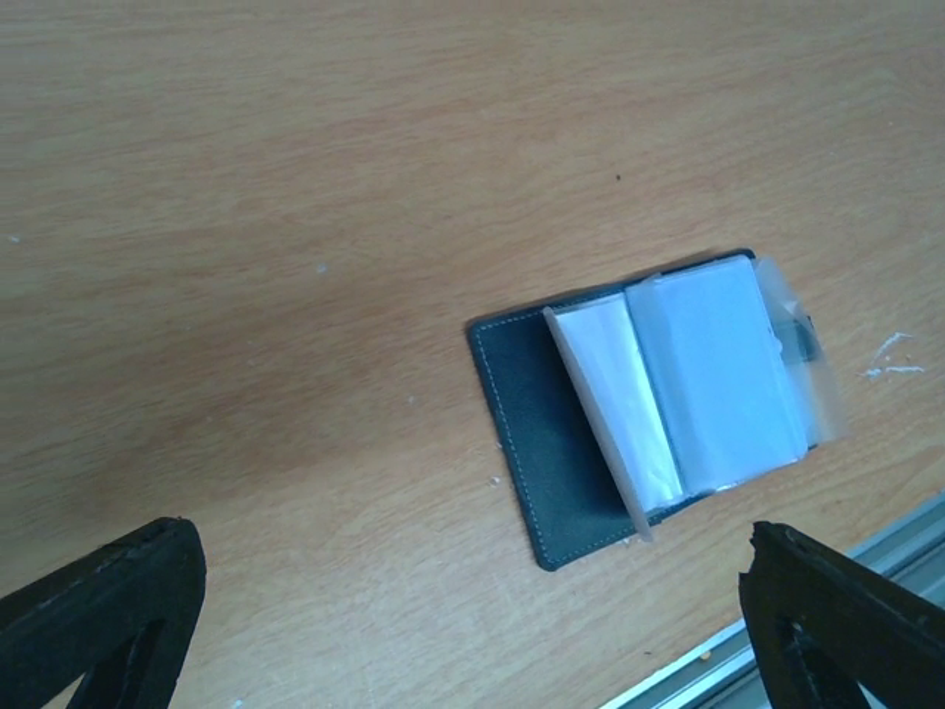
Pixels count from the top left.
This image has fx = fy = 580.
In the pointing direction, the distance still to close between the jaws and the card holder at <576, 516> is 11.2cm.
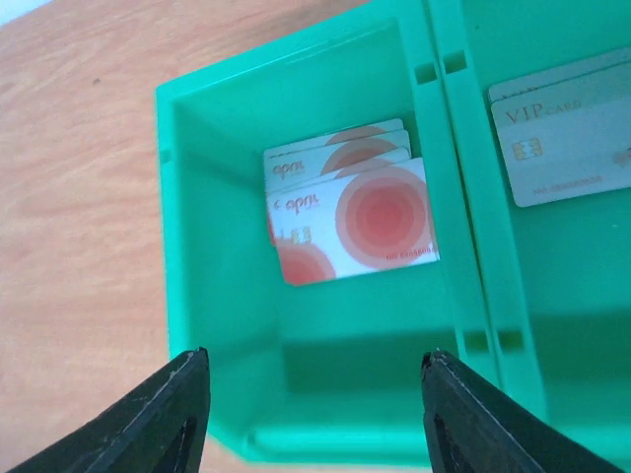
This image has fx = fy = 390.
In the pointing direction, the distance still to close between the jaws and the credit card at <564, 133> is 10.9cm.
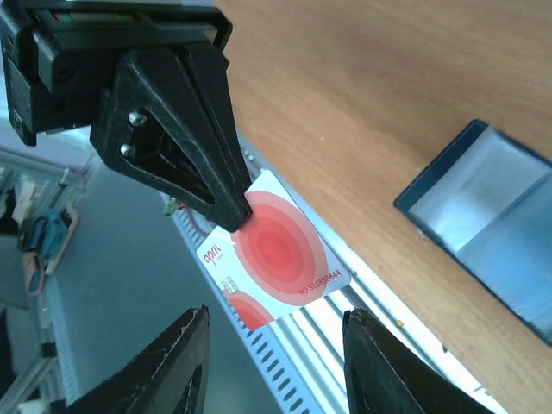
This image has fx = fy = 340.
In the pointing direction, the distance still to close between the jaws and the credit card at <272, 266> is 5.1cm.
